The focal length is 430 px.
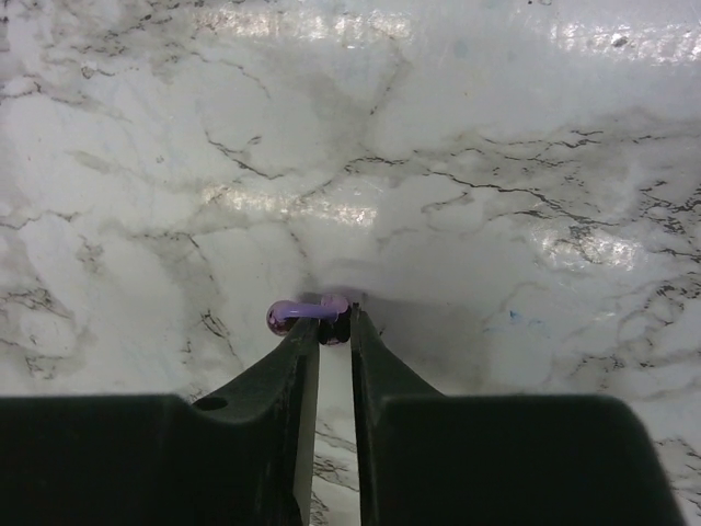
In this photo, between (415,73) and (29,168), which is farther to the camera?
(29,168)

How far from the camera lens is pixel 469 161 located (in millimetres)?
125

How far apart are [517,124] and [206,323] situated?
13.6 cm

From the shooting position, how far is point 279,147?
0.139 meters

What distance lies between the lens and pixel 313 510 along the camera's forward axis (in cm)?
20.2

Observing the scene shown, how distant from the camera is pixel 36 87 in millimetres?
156

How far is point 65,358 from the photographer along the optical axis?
0.692ft

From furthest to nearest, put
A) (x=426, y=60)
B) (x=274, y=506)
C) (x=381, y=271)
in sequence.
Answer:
(x=381, y=271), (x=426, y=60), (x=274, y=506)

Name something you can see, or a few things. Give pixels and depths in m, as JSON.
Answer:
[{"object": "white marble-patterned tabletop", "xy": [493, 164], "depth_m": 0.124}]

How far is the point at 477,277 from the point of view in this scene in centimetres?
13.8

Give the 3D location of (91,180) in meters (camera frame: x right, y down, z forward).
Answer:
(-0.102, -0.033, 0.165)

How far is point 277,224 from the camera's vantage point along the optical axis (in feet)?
0.492

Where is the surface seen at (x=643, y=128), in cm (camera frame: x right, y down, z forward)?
(7.5, -3.5, 11.0)

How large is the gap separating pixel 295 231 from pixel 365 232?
0.082 ft

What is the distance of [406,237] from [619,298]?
0.218 feet

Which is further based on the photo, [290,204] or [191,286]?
[191,286]

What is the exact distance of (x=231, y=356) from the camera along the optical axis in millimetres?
179

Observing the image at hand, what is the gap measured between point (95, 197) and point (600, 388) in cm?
19.7
